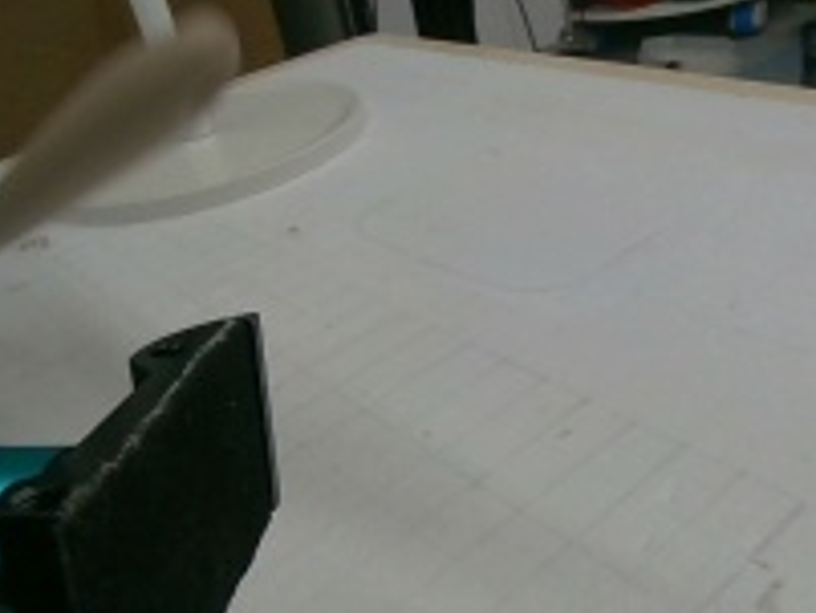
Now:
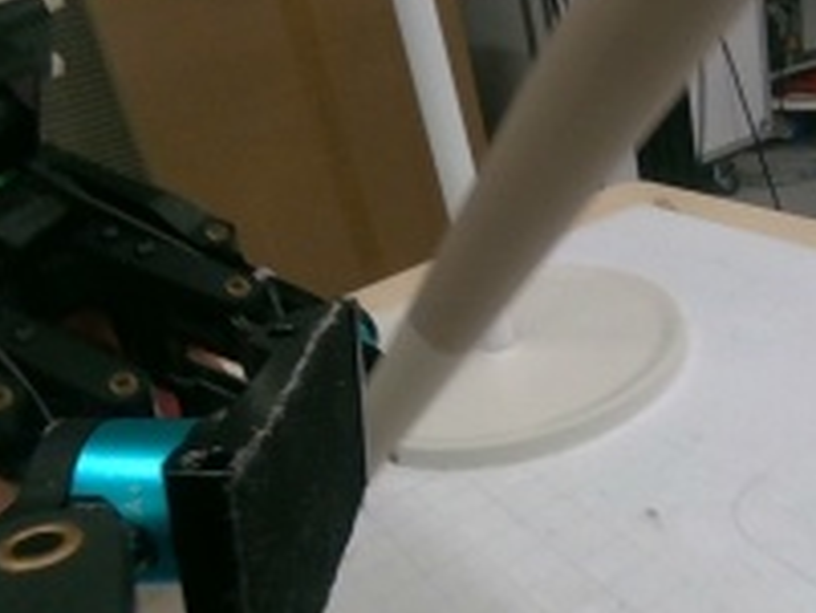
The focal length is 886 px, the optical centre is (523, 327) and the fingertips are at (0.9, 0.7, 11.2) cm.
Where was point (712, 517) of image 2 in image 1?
[340, 226]
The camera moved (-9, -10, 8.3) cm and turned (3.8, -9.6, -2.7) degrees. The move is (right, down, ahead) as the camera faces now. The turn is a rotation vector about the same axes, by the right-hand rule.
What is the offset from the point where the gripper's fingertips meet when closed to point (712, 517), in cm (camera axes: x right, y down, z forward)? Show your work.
Same point in image 1: (340, 226)
Lens distortion: small
With the camera's turn undone = (340, 226) rotated by (-3.8, 9.6, 2.7) degrees = (495, 282)
Shift in y = 282 - 517 = -235 px
Pixels from centre = 282 - 327 = -45 px
Depth = (focal length × move down - pixels from centre × move ahead) / shift = (886 × (-10) - (-45) × 8.3) / (-235) = (-8860 - (-373.5)) / (-235) = -8486.5 / (-235) = 36.1 cm
Right of the camera = (x - centre x) × depth / focal length = (712 - 523) × 36.1 / 886 = 7.7 cm
Down from the camera = (y - centre y) × depth / focal length = (517 - 327) × 36.1 / 886 = 7.7 cm
Offset = (right, down, depth) - fingertips = (7.7, 7.7, 36.1) - (0.9, 0.7, 11.2) = (6.8, 7.0, 24.9) cm
Between the fingers? no
